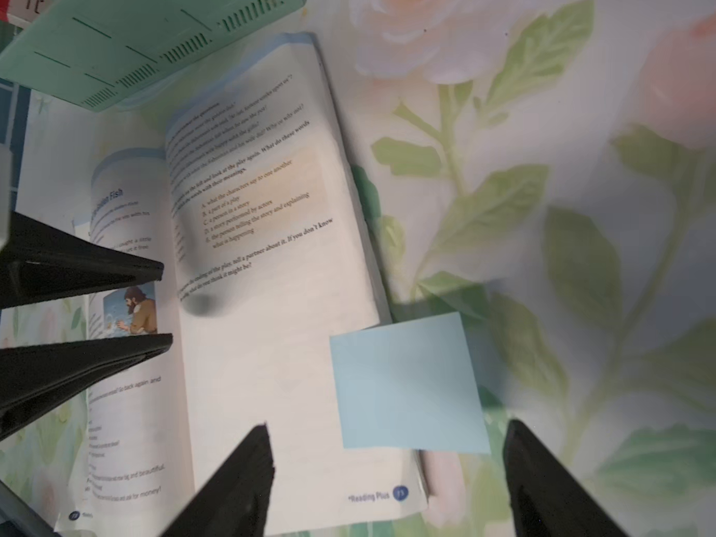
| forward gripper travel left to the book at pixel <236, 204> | 6 inches |
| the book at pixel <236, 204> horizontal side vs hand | left |
